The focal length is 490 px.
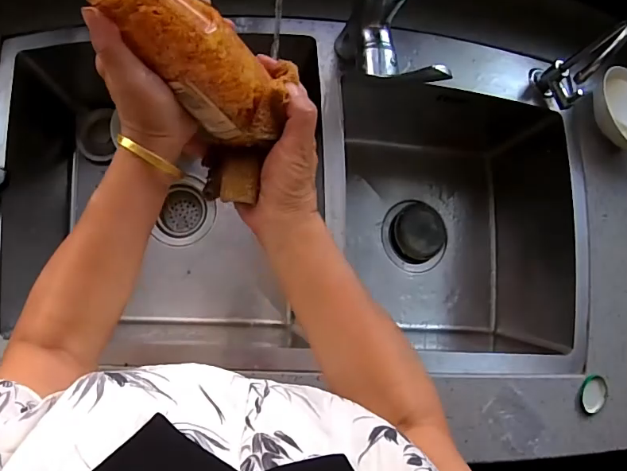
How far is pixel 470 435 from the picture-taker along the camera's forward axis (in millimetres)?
534

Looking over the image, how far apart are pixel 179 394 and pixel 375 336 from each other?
16.0cm

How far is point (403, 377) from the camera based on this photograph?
1.199ft

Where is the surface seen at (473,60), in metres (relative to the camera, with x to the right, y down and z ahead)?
(0.225, -0.237, 0.610)

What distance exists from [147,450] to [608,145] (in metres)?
0.700

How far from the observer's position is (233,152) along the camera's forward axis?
1.209ft

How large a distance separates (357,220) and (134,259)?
1.520 feet

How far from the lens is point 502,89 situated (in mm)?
610

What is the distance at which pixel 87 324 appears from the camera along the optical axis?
0.337 m

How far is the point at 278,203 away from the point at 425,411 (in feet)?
0.640

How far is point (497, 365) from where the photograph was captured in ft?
1.830

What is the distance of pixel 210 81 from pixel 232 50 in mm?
27

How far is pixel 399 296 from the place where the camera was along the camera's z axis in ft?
2.533

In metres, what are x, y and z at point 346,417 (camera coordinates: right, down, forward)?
(0.024, 0.110, 0.291)

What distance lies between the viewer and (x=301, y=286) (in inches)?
15.00

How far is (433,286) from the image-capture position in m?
0.778

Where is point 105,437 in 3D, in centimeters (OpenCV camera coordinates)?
(-10.1, 9.9, 21.2)
